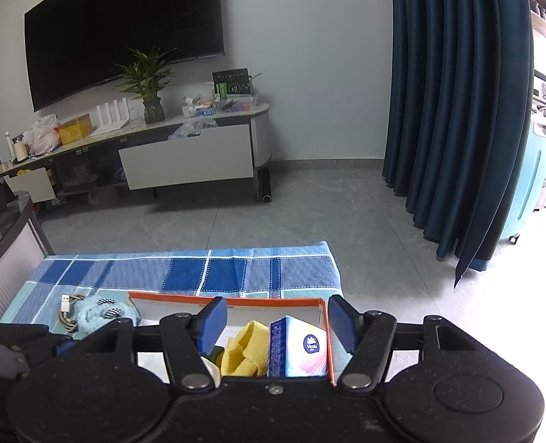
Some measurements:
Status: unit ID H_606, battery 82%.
Prompt: How far is the spot near (300, 349) to the TV bench near (156, 150)? Round it. Spell it out.
Response: one hundred twelve centimetres

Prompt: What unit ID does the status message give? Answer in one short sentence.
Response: The unit ID is H_606.

Prompt: Please report the distance between the lens and the spot near (300, 349). Round it. Spell it out.
Response: twenty centimetres

Prompt: Estimate depth: the yellow cloth near (247, 349). Round it. Spell it out.
Response: twenty-two centimetres

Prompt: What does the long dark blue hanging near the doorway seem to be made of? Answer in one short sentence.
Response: It seems to be made of fabric.

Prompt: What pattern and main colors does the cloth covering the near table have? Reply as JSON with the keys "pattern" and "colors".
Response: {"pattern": "checkered", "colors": ["blue", "white"]}

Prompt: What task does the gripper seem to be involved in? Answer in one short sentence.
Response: It seems to be picking up or placing items in a shallow container.

